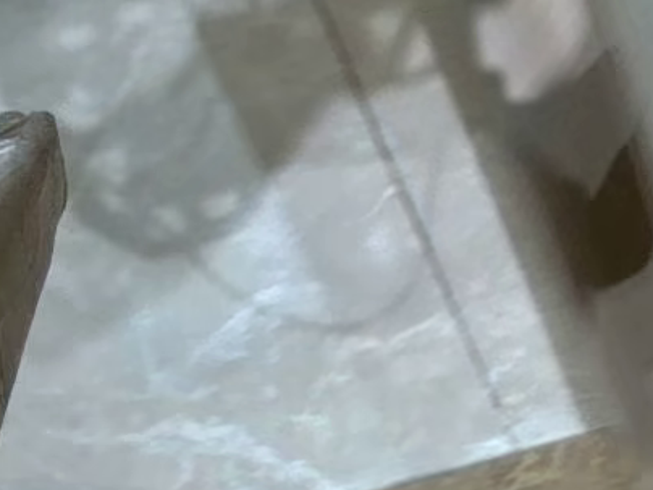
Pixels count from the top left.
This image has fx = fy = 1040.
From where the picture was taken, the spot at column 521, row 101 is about 605 millimeters away.
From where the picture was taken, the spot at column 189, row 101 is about 638 millimeters away.
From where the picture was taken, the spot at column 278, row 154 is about 646 millimeters away.
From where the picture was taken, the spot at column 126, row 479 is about 812 millimeters away.
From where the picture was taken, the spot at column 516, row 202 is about 640 millimeters away.
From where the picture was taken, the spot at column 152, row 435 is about 784 millimeters away.
